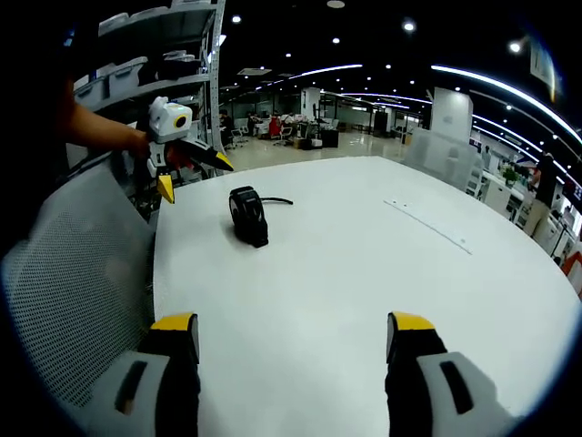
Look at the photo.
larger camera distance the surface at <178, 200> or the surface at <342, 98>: the surface at <342, 98>
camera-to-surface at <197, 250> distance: 0.3 meters
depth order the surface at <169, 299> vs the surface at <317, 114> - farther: the surface at <317, 114>
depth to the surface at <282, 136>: 4.9 meters
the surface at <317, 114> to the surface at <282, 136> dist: 1.4 meters
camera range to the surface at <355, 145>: 4.5 meters
